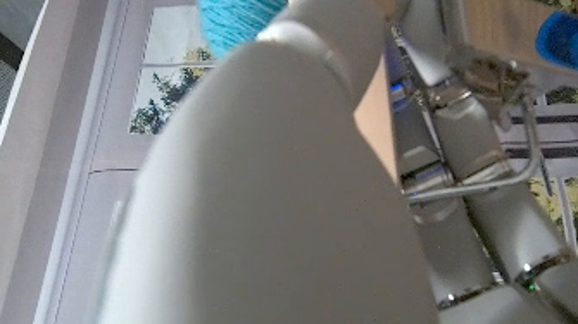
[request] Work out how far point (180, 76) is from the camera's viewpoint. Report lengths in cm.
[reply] 65.6cm.
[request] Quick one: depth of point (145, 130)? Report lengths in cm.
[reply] 62.2cm.
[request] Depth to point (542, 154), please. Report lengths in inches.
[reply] 18.6in.
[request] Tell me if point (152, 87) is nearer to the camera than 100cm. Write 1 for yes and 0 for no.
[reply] 1
